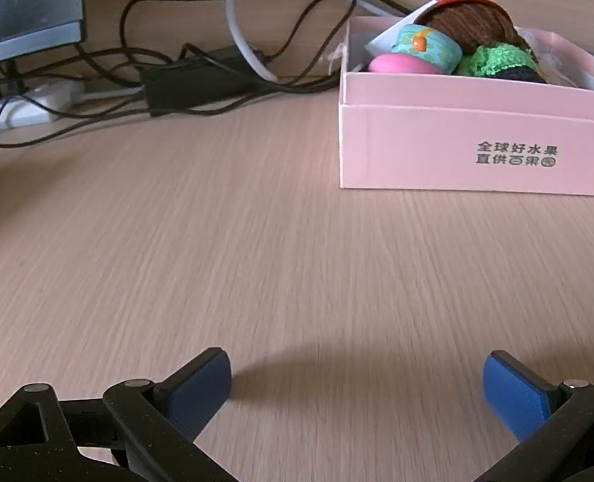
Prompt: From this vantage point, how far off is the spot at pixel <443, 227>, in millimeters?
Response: Roughly 226 millimeters.

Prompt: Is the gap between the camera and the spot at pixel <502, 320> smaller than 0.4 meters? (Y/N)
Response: Y.

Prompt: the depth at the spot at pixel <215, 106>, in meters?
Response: Roughly 0.388 meters.

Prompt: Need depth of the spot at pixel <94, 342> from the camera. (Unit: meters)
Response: Roughly 0.179 meters.

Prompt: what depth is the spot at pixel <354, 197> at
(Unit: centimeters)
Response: Roughly 25.5 centimeters.

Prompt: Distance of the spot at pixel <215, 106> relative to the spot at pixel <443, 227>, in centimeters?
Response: Roughly 24.4 centimeters.

